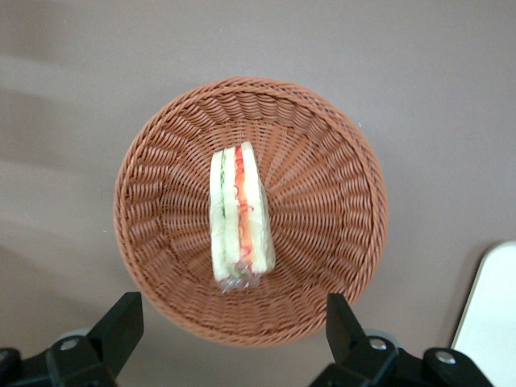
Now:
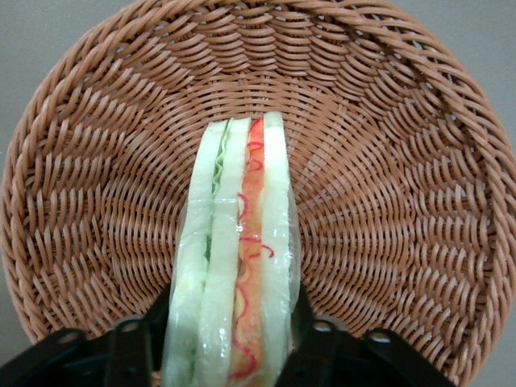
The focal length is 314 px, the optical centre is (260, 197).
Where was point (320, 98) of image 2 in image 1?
[271, 128]
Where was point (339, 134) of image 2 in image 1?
[285, 146]
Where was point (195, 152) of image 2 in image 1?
[209, 170]
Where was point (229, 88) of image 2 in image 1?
[221, 132]
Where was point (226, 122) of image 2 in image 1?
[222, 151]
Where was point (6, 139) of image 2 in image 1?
[101, 182]
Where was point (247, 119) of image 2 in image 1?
[233, 147]
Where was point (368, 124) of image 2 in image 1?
[300, 137]
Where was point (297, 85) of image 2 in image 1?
[257, 123]
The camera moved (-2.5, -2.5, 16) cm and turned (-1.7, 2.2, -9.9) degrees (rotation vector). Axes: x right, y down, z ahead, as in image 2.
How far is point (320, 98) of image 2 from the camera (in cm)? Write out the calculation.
Same point in image 1: (271, 128)
Lens distortion: small
With the camera's turn undone = (271, 128) rotated by (1.7, -2.2, 9.9) degrees = (272, 120)
Parallax in x = 272 - 320 = -48 px
Pixels from centre = 272 - 260 = 12 px
Depth = (focal length · move right - pixels from centre · move ahead) / parallax = (314 · (-2.5) - 12 · 16) / (-48) = (-785 - 192) / (-48) = -977 / (-48) = 20.4 cm
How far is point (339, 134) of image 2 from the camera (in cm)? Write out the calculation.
Same point in image 1: (285, 146)
Lens distortion: small
With the camera's turn undone = (285, 146) rotated by (1.7, -2.2, 9.9) degrees = (282, 141)
Parallax in x = 282 - 339 = -57 px
Pixels from centre = 282 - 260 = 22 px
Depth = (focal length · move right - pixels from centre · move ahead) / parallax = (314 · (-2.5) - 22 · 16) / (-57) = (-785 - 352) / (-57) = -1137 / (-57) = 19.9 cm
